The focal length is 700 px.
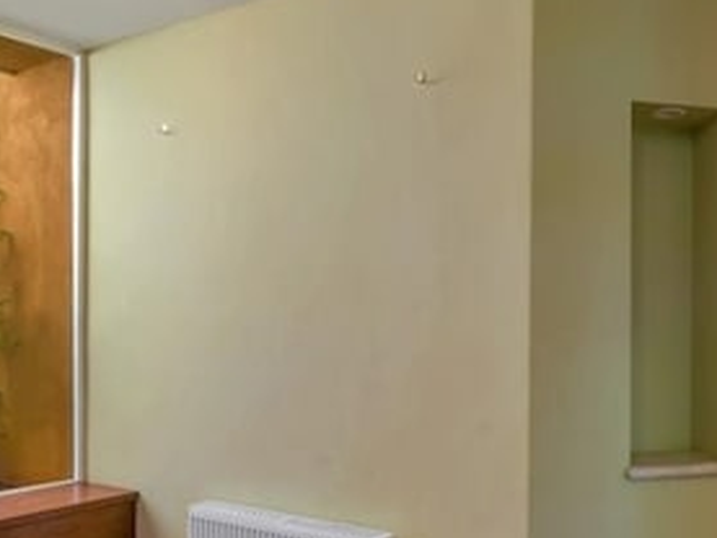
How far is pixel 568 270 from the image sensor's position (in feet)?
7.66

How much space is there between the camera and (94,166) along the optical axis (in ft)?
13.1

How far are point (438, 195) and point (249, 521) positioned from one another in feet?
5.08

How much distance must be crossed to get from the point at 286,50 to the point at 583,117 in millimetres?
1378

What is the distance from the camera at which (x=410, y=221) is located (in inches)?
106

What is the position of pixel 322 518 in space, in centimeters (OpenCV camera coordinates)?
(-12, 102, 289)

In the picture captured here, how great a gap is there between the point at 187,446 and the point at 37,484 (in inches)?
38.0

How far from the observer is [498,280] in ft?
7.92

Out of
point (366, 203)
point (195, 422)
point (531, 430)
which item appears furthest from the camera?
point (195, 422)

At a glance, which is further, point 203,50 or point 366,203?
point 203,50

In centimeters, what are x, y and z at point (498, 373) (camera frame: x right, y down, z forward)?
(50, 37, 239)

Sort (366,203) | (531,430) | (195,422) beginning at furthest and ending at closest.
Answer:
(195,422), (366,203), (531,430)

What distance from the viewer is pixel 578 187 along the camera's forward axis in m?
2.35

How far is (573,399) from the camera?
2.30 m

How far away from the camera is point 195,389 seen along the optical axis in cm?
346

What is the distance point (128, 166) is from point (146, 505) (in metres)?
1.65

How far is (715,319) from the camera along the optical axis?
2402 millimetres

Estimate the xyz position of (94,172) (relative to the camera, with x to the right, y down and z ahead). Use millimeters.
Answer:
(-1246, -467, 4004)

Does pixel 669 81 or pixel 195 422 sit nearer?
pixel 669 81

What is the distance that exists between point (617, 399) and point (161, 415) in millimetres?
2227

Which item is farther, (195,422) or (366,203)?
(195,422)

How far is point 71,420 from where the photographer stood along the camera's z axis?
157 inches

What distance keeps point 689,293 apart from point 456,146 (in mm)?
1094
